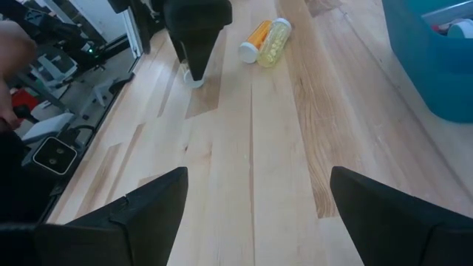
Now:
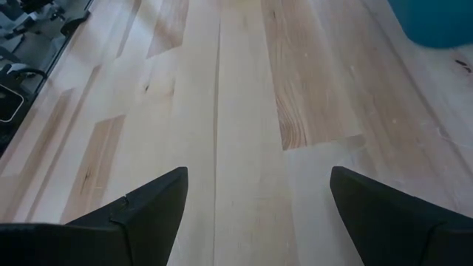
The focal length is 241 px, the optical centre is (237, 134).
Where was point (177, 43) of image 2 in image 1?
[213, 105]
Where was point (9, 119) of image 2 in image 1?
[64, 172]
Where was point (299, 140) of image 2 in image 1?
[333, 208]
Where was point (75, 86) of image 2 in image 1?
[121, 142]
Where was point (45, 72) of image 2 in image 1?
[94, 127]
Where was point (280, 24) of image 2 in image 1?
[307, 92]
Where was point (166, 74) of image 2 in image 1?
[204, 136]
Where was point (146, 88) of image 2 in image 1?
[186, 148]
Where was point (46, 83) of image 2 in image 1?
[94, 139]
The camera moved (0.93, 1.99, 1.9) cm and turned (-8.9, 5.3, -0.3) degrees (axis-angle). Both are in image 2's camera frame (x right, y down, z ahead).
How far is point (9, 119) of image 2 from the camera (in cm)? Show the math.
In image 1: (64, 172)
Lens distortion: small
Corrected for the turn = (64, 172) rotated by (8.9, -5.3, 0.3) degrees = (30, 135)
Disparity in x = 30 - 9 = 21 px
Pixels from centre = 30 - 237 = -207 px
Depth = (focal length * move right - pixels from centre * move ahead) / disparity = (241 * 0.93 - (-207) * 1.9) / 21 = (224.13 - (-393.3)) / 21 = 617.43 / 21 = 29.4 cm
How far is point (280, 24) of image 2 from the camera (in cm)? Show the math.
In image 1: (307, 92)
Lens distortion: small
Corrected for the turn = (307, 92) rotated by (8.9, -5.3, 0.3) degrees = (286, 54)
Disparity in y = 54 - 24 = 30 px
Pixels from centre = 54 - 134 = -80 px
Depth = (focal length * move down - pixels from centre * move ahead) / disparity = (241 * 1.99 - (-80) * 1.9) / 30 = (479.59 - (-152)) / 30 = 631.59 / 30 = 21.1 cm
